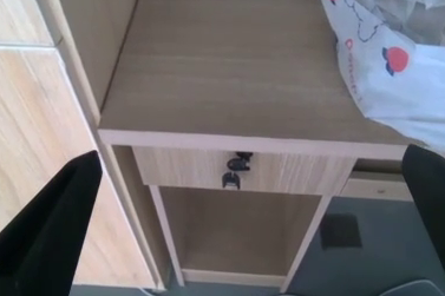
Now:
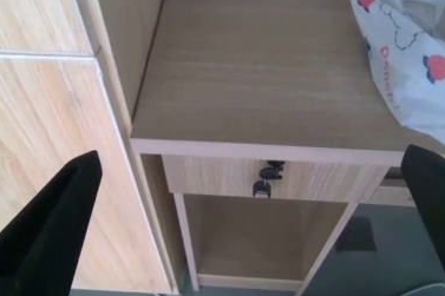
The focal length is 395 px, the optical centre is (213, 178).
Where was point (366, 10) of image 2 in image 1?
[333, 2]
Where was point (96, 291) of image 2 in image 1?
[82, 286]
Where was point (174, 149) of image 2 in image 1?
[143, 140]
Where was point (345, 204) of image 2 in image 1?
[319, 197]
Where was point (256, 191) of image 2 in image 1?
[226, 183]
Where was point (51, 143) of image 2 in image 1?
[22, 133]
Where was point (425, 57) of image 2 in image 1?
[384, 49]
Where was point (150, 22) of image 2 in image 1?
[123, 16]
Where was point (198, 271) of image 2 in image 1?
[182, 266]
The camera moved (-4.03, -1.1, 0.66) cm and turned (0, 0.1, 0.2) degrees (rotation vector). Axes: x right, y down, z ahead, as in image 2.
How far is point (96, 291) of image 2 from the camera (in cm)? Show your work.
Same point in image 1: (82, 286)
Lens distortion: small
With the camera's turn undone = (82, 286) rotated by (0, -0.1, -0.2) degrees = (82, 287)
Shift in x = 82 - 96 = -14 px
Pixels from centre = 82 - 213 = -131 px
Depth = (focal length * move right - pixels from centre * move ahead) / shift = (395 * (-4.03) - (-131) * 0.66) / (-14) = (-1591.85 - (-86.46)) / (-14) = -1505.39 / (-14) = 107.5 cm
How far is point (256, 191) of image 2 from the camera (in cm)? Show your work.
Same point in image 1: (226, 183)
Lens distortion: small
With the camera's turn undone = (226, 183) rotated by (0, -0.1, -0.2) degrees = (225, 183)
Shift in x = 225 - 256 = -31 px
Pixels from centre = 225 - 213 = 12 px
Depth = (focal length * move right - pixels from centre * move ahead) / shift = (395 * (-4.03) - 12 * 0.66) / (-31) = (-1591.85 - 7.92) / (-31) = -1599.77 / (-31) = 51.6 cm
